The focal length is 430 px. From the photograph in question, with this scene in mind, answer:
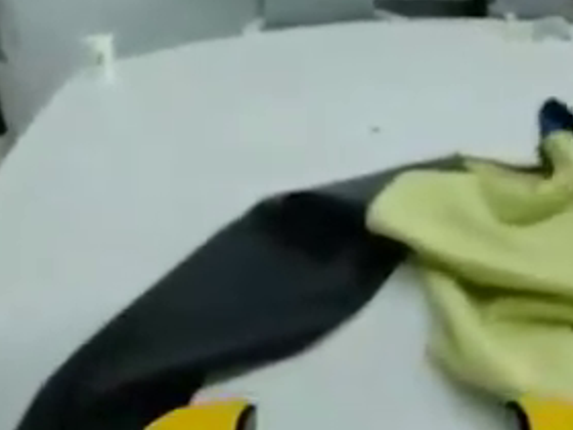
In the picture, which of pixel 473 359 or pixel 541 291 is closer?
pixel 473 359

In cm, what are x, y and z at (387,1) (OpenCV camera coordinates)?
(47.9, -110.8, 201.4)

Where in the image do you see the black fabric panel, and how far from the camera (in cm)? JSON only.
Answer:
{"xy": [195, 326], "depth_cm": 25.9}

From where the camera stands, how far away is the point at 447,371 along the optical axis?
0.706 ft

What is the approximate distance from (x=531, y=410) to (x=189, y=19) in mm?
2670

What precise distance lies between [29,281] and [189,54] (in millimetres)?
648

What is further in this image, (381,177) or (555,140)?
(381,177)

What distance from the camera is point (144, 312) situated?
0.274m

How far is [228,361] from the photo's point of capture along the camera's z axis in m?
0.236

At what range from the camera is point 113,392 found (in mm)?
217

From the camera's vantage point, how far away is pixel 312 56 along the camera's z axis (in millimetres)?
732

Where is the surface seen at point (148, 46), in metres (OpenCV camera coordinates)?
(-0.861, -0.980, 2.377)

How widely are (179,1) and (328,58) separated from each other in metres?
2.002

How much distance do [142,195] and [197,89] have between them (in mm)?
296

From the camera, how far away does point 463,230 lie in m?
0.273

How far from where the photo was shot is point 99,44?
75.1 centimetres

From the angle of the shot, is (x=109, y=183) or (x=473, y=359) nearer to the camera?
(x=473, y=359)

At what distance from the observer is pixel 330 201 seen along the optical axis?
32.7 cm
